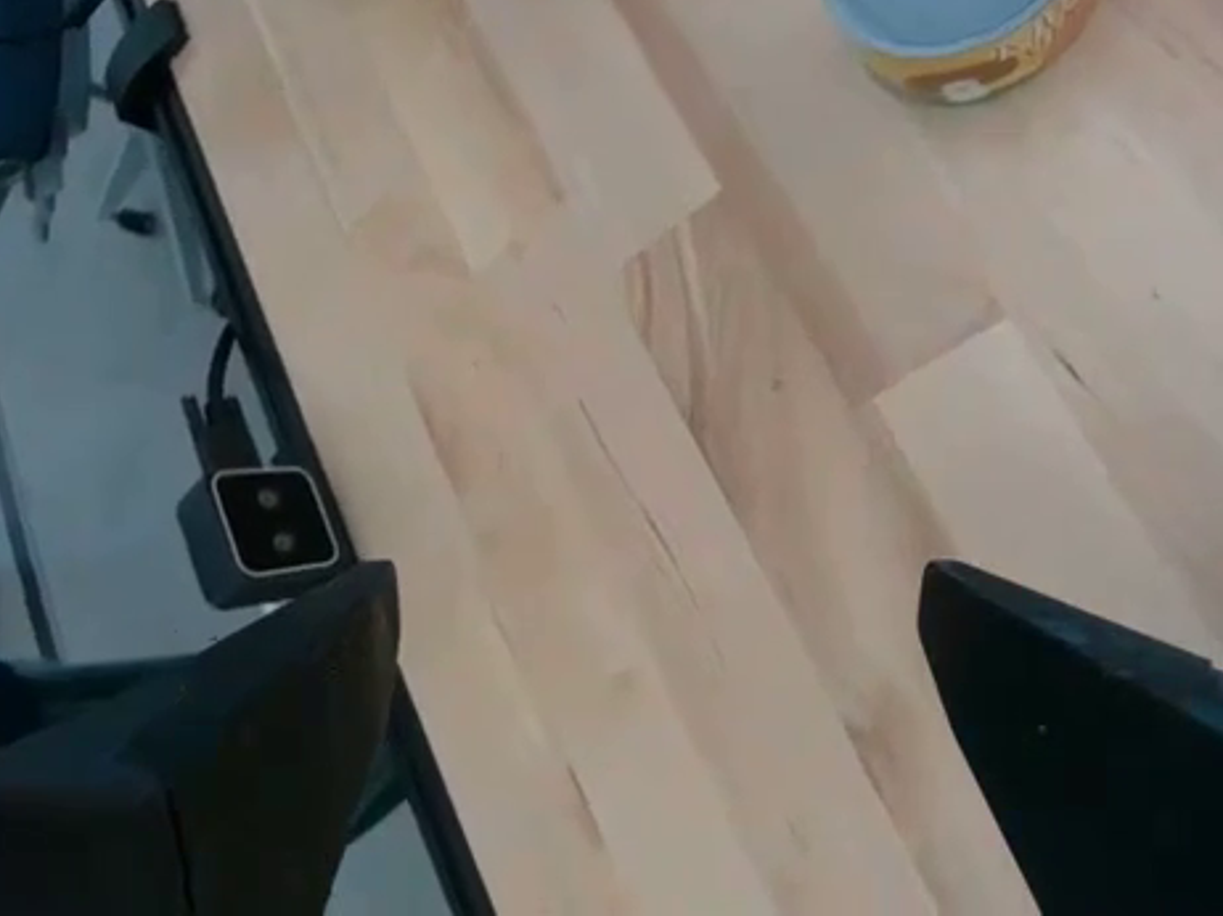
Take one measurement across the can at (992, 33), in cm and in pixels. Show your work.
Physical span ≈ 5.6 cm
Endpoints: (845, 33), (1078, 33)
Span in pixels = 1078 − 845 = 233 px
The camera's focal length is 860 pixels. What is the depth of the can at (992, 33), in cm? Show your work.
Distance from the camera = focal length × physical span / span in pixels = 860 × 5.6 / 233 = 20.7 cm
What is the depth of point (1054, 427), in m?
0.215
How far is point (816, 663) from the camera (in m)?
0.245
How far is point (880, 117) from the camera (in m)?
0.238
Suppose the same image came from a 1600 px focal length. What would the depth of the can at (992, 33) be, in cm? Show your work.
Distance from the camera = focal length × physical span / span in pixels = 1600 × 5.6 / 233 = 38.5 cm
